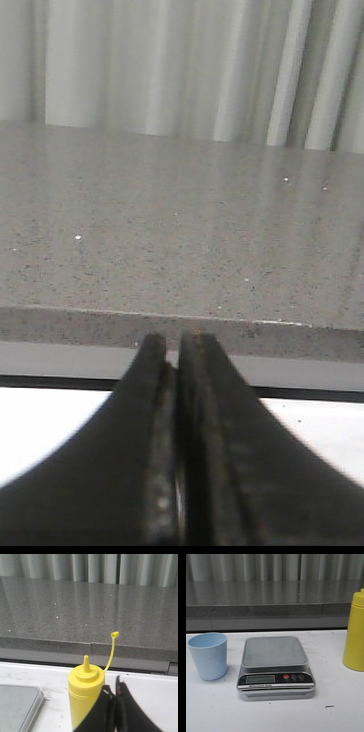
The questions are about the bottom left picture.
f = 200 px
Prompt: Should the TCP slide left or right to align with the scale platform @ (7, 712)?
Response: left

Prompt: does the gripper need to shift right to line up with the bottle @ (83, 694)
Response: No

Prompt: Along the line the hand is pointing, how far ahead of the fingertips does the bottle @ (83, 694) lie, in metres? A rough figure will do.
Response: 0.17

